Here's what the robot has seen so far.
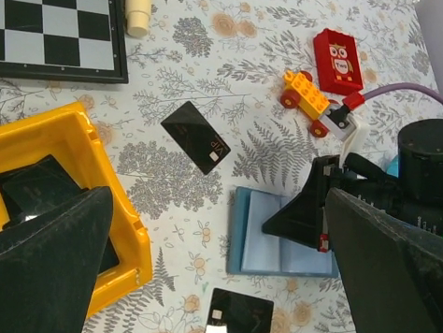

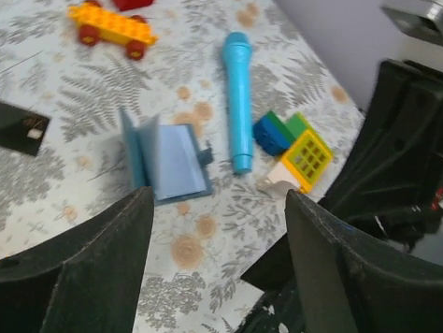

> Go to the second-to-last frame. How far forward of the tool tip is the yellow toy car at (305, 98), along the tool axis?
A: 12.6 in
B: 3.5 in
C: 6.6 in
A
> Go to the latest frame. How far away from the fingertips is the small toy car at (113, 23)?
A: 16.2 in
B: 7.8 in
A
